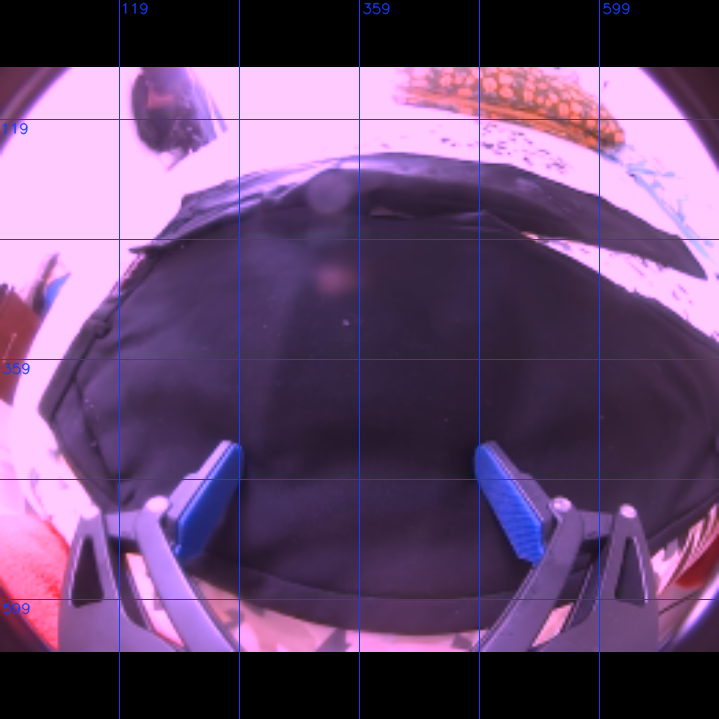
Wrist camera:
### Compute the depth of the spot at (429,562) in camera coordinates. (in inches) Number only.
3.1

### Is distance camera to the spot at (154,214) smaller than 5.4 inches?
no

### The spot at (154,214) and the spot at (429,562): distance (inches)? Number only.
21.3

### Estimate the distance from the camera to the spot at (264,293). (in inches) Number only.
5.6

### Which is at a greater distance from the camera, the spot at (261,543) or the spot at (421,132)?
spot at (421,132)

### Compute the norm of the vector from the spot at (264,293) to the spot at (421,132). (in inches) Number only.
20.1

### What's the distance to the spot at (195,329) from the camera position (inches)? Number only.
5.5

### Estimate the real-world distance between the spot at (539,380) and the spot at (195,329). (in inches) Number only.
7.2

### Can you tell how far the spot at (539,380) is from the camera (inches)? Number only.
4.3

